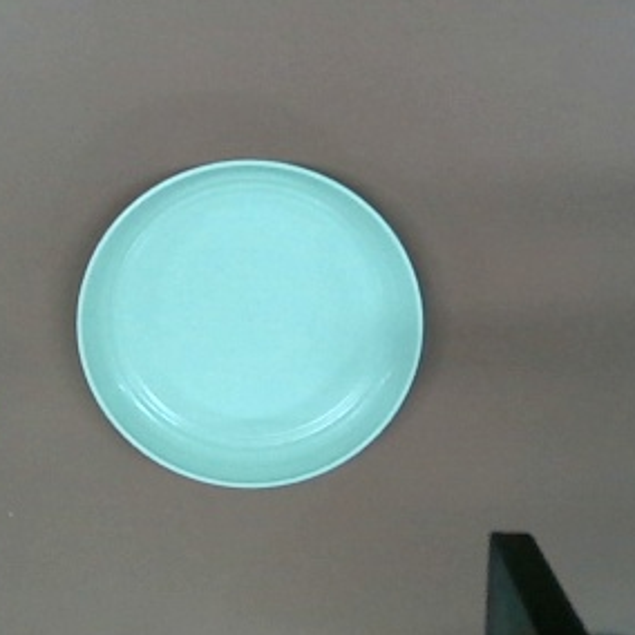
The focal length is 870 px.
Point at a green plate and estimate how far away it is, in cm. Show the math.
Pixel: (251, 323)
Endpoints: (77, 324), (423, 324)
Apparent span = 423 − 77 = 346 px
Real span ≈ 19.9 cm
Depth = focal length × real span ÷ apparent span = 870 × 19.9 ÷ 346 = 50.0 cm
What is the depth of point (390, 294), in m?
0.508
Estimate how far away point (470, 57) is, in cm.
48.7
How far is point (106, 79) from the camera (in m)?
0.484
